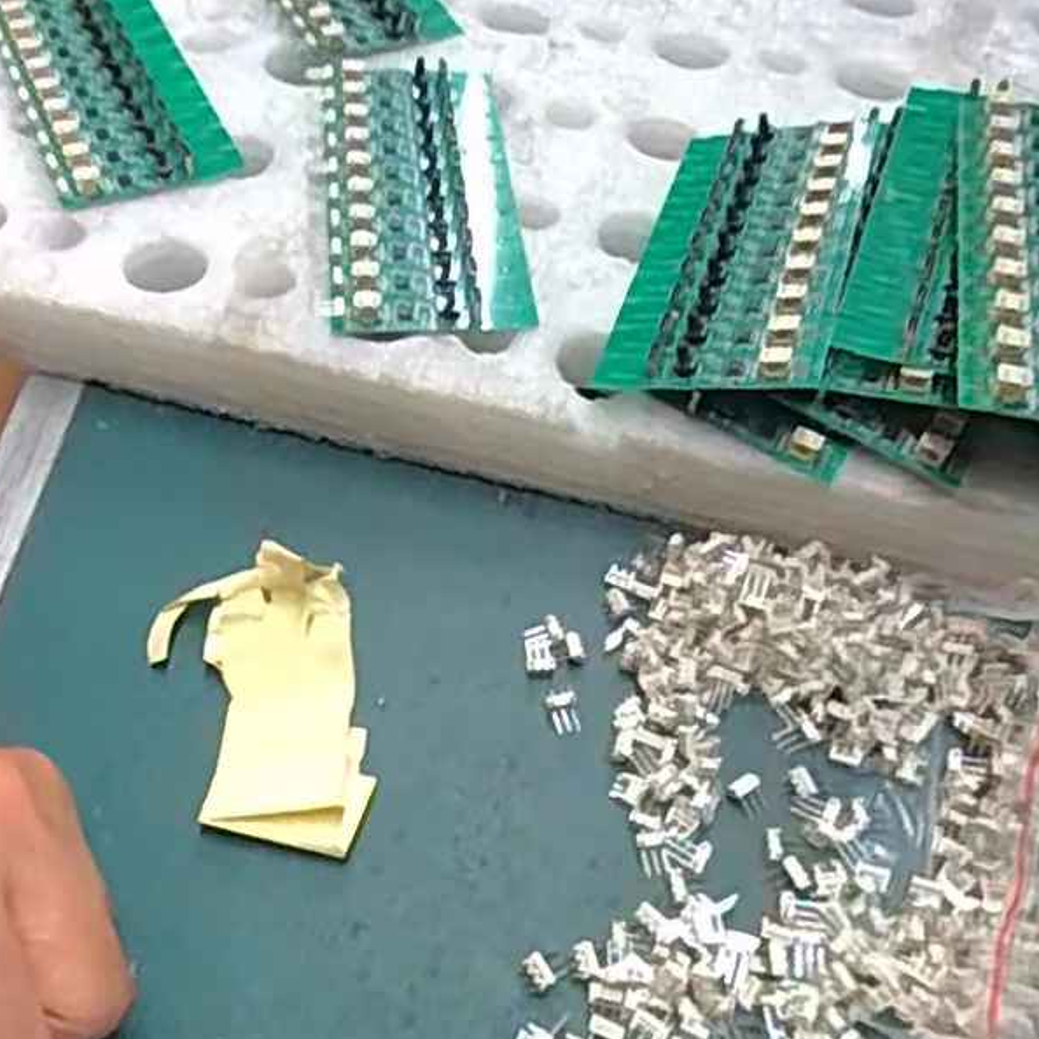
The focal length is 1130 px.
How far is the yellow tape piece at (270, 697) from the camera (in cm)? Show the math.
Edge pixels: (263, 540), (307, 854)
Real span: about 8.1 cm
Span in pixels = sqrt((307 - 263)^2 + (854 - 540)^2) = 317 px
Distance from the camera = focal length * real span / span in pixels = 1130 * 8.1 / 317 = 28.9 cm
